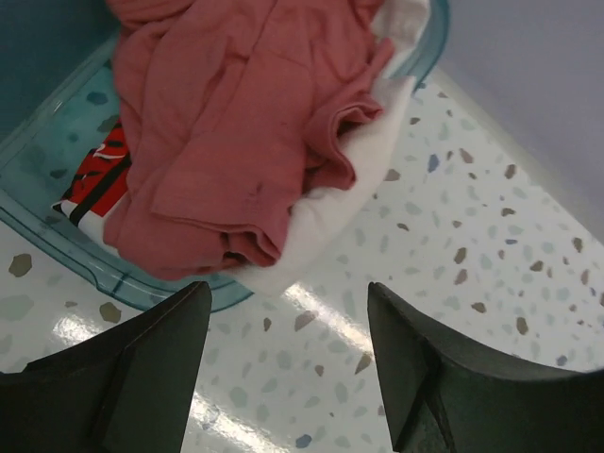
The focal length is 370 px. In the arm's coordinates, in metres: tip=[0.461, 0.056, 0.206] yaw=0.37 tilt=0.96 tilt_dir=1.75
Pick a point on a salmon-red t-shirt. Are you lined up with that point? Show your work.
Salmon-red t-shirt: pixel (217, 122)
Going straight down, the gripper lands at: (254, 279)
Error right in the image ≈ -0.025 m
Error up in the image ≈ 0.117 m
Image right, in the arm's axes = (cos(yaw), sin(yaw)) = (cos(0.37), sin(0.37)) = (0.932, 0.362)
Image up, in the arm's axes = (-sin(yaw), cos(yaw)) = (-0.362, 0.932)
Move = error right × image right + error up × image up = -0.025 × (0.932, 0.362) + 0.117 × (-0.362, 0.932) = (-0.066, 0.100) m
New position = tip + move = (0.461, 0.056) + (-0.066, 0.100) = (0.395, 0.156) m
Length of the move = √((-0.066)² + 0.100²) = 0.120 m
Lined up (within 0.02 m)? 0.120 ≥ 0.02, so no
